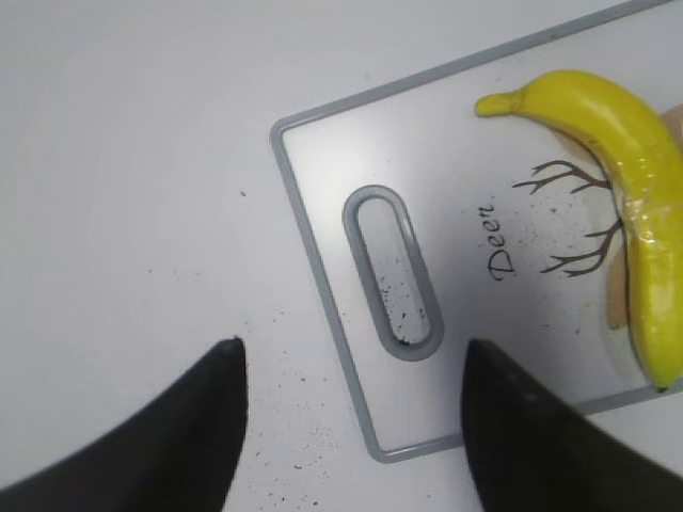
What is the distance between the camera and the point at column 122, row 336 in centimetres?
Roughly 34.6 cm

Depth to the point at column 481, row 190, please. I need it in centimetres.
Roughly 31.0 cm

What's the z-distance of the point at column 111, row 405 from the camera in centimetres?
Roughly 34.9 cm

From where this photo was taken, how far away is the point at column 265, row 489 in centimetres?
Roughly 34.2 cm

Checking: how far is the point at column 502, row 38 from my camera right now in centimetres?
Roughly 30.9 cm

